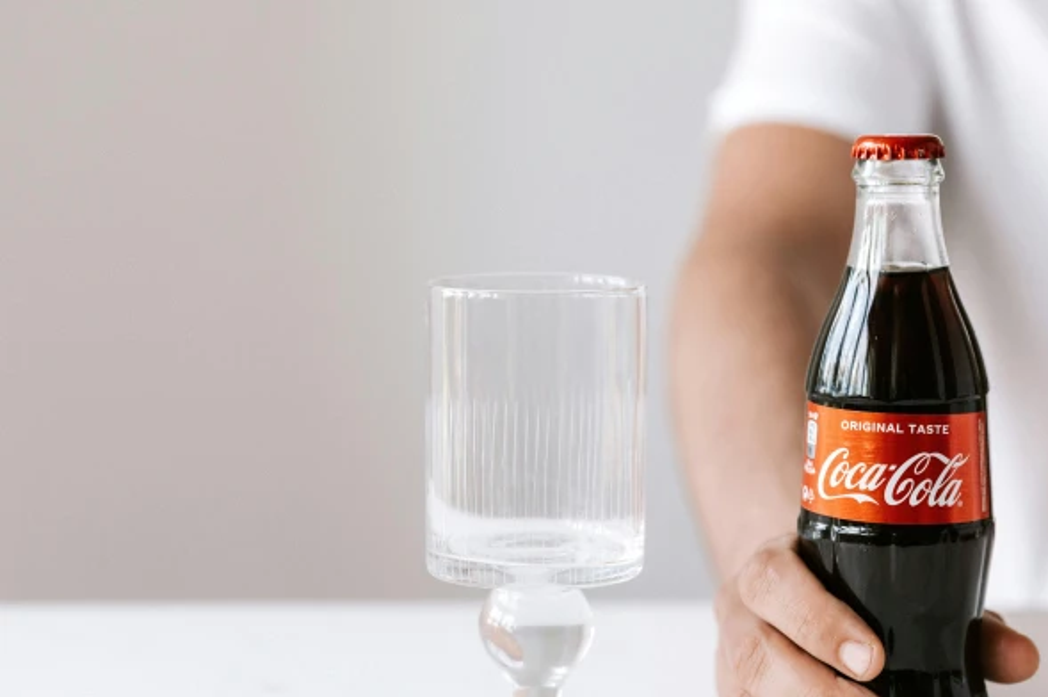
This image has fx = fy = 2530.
Prompt: Give the depth of the red bottle cap relative to the camera.
A. 75.8 centimeters B. 156.2 centimeters C. 36.8 centimeters D. 17.9 centimeters
Response: A.

Prompt: Find the distance between the coca-cola bottle at <906, 472> and the empty wine glass at <538, 504>.
A. 20.8 centimeters B. 11.4 centimeters
Response: B.

Prompt: Please tell me the depth of the empty wine glass as seen from the camera.
A. 54.3 centimeters B. 77.9 centimeters
Response: B.

Prompt: Need depth of the coca-cola bottle from the camera.
A. 52.7 centimeters B. 25.6 centimeters C. 36.7 centimeters D. 75.6 centimeters
Response: D.

Prompt: Can you tell how far pixel <589, 310> is from the camera?
A. 47.1 centimeters B. 126.8 centimeters C. 77.3 centimeters
Response: C.

